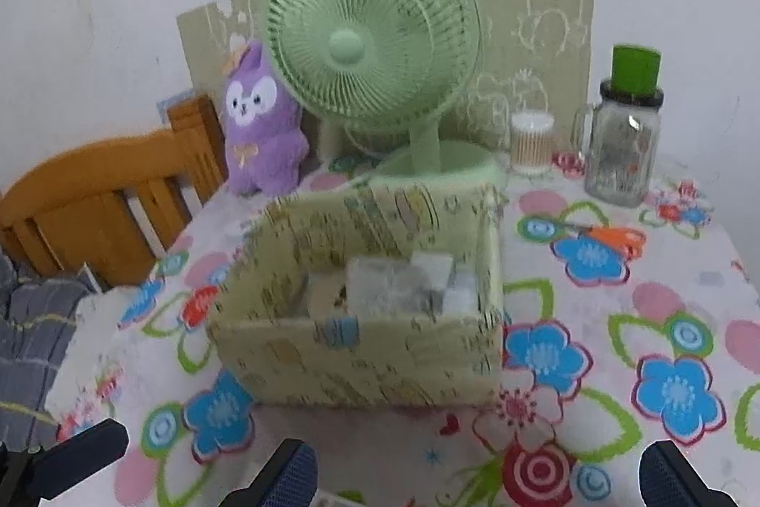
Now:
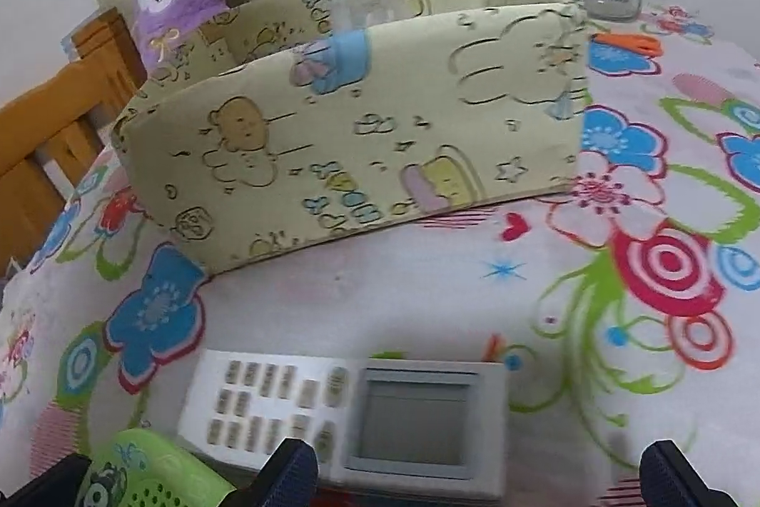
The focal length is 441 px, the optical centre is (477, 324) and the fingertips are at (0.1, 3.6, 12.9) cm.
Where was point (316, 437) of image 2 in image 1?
out of view
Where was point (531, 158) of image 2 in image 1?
[462, 390]
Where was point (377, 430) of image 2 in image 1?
out of view
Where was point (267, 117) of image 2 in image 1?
[301, 352]
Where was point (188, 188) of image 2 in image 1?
[252, 366]
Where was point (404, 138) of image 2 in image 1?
[381, 373]
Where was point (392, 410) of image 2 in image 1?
out of view
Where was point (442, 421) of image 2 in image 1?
out of view
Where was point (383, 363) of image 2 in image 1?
[346, 502]
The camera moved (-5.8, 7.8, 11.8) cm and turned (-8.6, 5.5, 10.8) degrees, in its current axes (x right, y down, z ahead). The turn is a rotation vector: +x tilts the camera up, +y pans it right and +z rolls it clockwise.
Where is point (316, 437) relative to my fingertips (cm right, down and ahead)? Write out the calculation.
Same point in image 1: out of view, so can't triangulate
Depth by eye ≈ 13.2 cm
Right of the camera ≈ -5.2 cm
Down from the camera ≈ 3.6 cm
Offset = (right, down, depth) - fingertips = (-5.2, 3.6, 13.2) - (0.1, 3.6, 12.9) = (-5.3, 0.0, 0.3) cm
Is that point where the fingertips would close? no
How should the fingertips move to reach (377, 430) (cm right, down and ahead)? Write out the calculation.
Same point in image 1: out of view, so can't triangulate
Depth by eye ≈ 13.4 cm
Right of the camera ≈ -3.2 cm
Down from the camera ≈ 3.4 cm
Offset = (right, down, depth) - fingertips = (-3.2, 3.4, 13.4) - (0.1, 3.6, 12.9) = (-3.3, -0.2, 0.5) cm
Is that point where the fingertips would close? maybe
